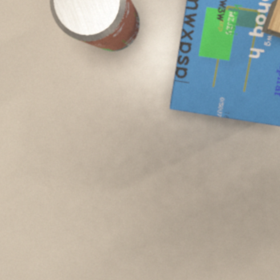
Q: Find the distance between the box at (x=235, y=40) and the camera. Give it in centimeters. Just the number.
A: 34.0
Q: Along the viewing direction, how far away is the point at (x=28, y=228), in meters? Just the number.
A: 0.463
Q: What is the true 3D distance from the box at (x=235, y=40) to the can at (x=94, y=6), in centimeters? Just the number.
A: 11.8
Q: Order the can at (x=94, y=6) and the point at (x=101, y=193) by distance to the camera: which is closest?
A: can at (x=94, y=6)
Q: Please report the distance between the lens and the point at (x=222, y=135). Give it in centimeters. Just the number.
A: 43.2
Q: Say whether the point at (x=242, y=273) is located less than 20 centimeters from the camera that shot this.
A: No.
